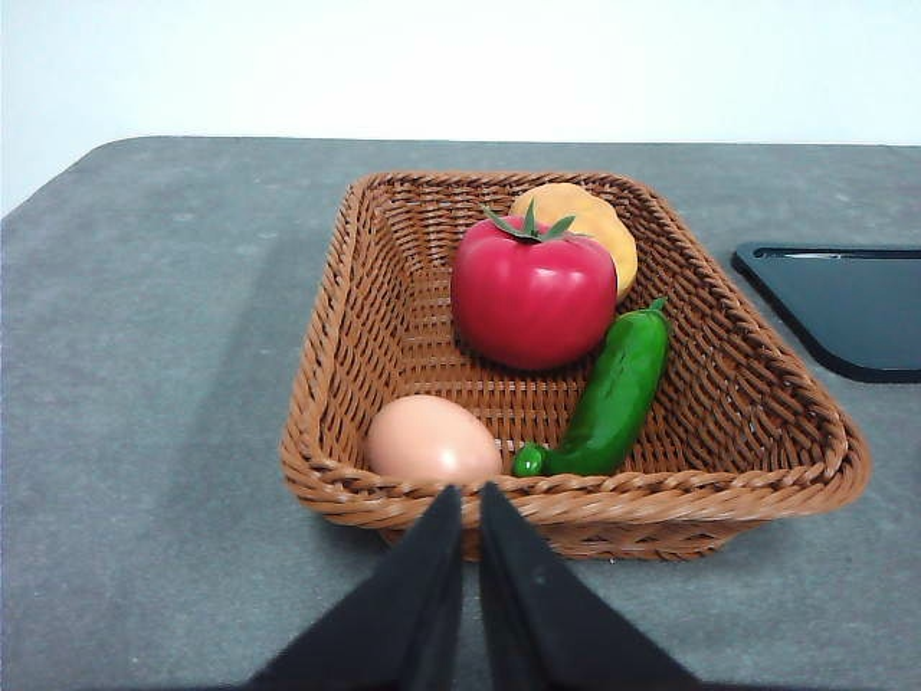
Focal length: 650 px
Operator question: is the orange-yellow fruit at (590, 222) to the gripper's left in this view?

no

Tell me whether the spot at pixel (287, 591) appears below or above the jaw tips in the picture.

below

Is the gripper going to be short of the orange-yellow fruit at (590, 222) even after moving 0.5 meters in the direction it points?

no

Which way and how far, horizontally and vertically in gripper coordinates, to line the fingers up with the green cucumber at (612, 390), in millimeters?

right by 61 millimeters, down by 48 millimeters

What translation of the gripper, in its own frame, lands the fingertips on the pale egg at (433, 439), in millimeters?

left by 15 millimeters, down by 49 millimeters, forward by 114 millimeters

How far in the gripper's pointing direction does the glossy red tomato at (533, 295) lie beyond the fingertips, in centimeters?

19.0 centimeters

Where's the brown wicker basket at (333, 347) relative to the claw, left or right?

left

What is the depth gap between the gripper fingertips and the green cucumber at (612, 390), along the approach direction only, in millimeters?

158 millimeters

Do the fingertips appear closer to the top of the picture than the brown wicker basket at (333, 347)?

no

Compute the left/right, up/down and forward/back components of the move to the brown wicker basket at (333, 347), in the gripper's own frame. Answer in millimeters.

left by 57 millimeters, down by 21 millimeters, forward by 141 millimeters

